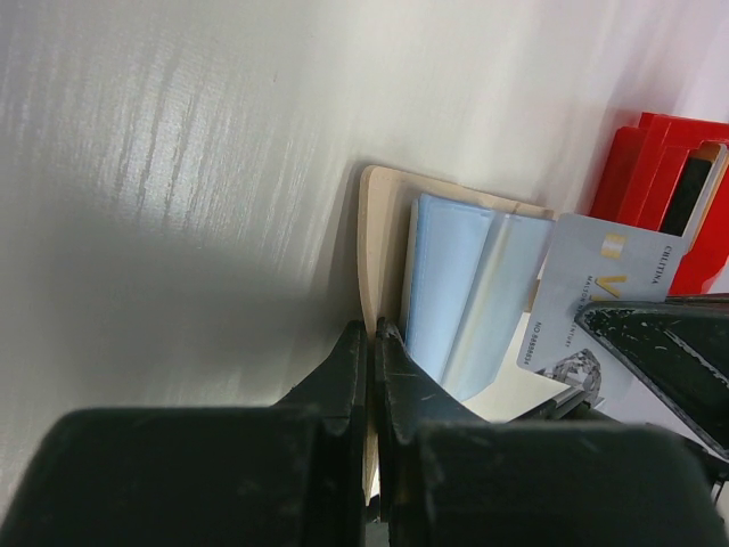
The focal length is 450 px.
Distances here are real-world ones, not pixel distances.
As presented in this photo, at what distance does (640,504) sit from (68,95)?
9.1cm

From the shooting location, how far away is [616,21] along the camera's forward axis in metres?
0.22

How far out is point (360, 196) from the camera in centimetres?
13.0

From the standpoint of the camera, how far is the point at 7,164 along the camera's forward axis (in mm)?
69

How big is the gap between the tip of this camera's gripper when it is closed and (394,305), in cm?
1.3

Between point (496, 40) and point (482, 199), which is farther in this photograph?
point (482, 199)

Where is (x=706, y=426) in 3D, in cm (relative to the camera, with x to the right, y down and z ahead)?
(14.4, 6.5, 18.8)

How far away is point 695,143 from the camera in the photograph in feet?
0.81

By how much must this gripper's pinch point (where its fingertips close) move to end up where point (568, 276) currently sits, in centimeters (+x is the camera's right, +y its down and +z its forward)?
(9.5, -1.8, 6.5)

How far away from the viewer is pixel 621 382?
0.22 metres

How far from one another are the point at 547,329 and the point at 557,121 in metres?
0.10

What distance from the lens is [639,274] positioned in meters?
0.20

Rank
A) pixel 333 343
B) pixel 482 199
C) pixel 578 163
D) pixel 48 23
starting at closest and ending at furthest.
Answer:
1. pixel 48 23
2. pixel 333 343
3. pixel 482 199
4. pixel 578 163

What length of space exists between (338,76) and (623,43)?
20.9 cm

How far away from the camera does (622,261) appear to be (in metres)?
0.20

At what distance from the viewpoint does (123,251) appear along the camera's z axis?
0.09 m

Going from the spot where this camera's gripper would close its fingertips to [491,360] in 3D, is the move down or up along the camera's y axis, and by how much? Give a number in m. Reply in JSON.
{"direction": "down", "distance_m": 0.026}

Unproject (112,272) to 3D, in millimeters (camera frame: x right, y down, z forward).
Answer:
(-51, 0, 87)

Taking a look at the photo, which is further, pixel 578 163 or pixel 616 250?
pixel 578 163

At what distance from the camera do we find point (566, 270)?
21.4cm

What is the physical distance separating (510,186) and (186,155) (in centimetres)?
15.3

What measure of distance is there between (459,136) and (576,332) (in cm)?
12.1

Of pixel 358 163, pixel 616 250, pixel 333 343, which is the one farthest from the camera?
pixel 616 250

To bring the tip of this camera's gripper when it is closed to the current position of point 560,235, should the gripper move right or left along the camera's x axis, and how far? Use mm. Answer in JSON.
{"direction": "right", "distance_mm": 90}

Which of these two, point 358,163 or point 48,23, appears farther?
point 358,163

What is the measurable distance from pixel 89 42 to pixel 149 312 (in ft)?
0.17

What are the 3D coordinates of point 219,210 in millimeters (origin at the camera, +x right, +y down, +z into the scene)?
(-34, -14, 99)
